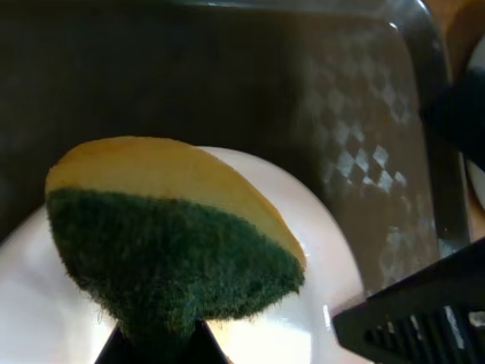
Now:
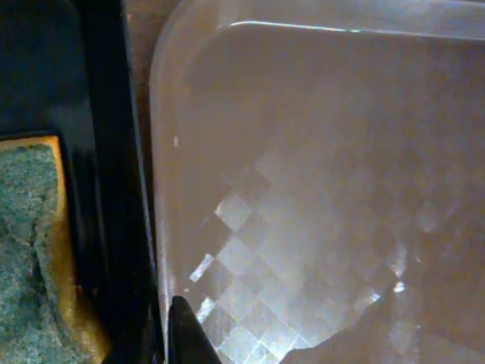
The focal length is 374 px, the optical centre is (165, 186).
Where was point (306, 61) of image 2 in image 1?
out of view
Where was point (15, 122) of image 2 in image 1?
out of view
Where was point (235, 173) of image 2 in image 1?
out of view
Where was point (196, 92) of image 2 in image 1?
out of view
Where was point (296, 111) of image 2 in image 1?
out of view
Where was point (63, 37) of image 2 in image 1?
out of view
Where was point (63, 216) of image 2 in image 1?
out of view
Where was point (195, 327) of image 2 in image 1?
on the gripper
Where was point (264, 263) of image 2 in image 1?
out of view
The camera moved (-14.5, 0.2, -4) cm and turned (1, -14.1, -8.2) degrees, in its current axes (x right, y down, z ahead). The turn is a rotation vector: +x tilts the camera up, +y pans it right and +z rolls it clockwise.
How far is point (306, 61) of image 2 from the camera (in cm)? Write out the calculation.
Match in image 1: out of view, so can't triangulate
Depth ≈ 15.6 cm
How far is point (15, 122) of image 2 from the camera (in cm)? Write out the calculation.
Match in image 1: out of view, so can't triangulate
Depth ≈ 12.1 cm
